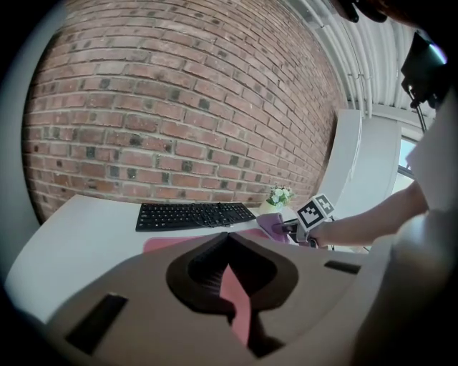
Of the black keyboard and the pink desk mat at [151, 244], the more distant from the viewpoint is the black keyboard.
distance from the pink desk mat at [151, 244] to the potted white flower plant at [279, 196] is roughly 49.4 centimetres
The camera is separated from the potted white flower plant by 45.6 centimetres.
